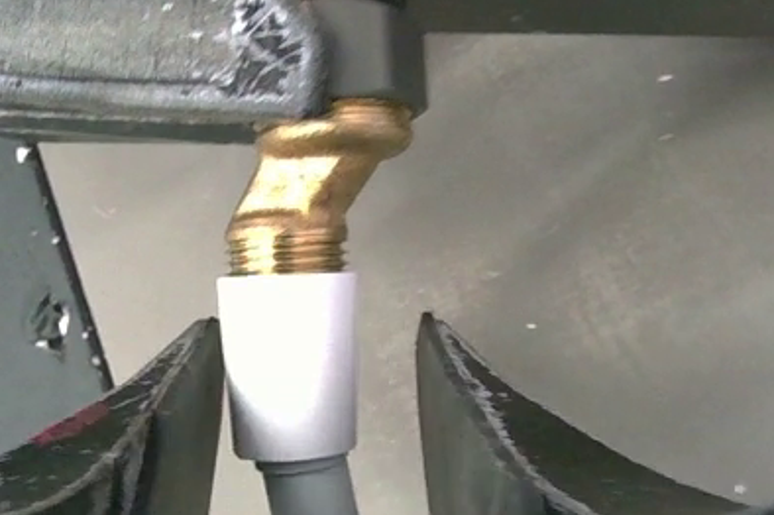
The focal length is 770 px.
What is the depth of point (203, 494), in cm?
10.6
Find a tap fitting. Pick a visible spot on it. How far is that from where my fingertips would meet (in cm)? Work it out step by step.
Where the fingertips would meet: pixel (322, 339), depth ~ 14.9 cm
Tap fitting: pixel (287, 228), depth ~ 11.7 cm
Ahead = object depth - fingertip depth = 11.7 - 14.9 = -3.2 cm
Right of the fingertips ~ -0.4 cm
Down from the fingertips ~ -2.1 cm
Straight-line distance = sqrt(ahead**2 + right**2 + down**2) = sqrt((-3.2)**2 + (-0.4)**2 + (-2.1)**2) = 3.8 cm
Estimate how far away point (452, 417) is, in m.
0.100
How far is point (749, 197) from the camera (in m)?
0.185
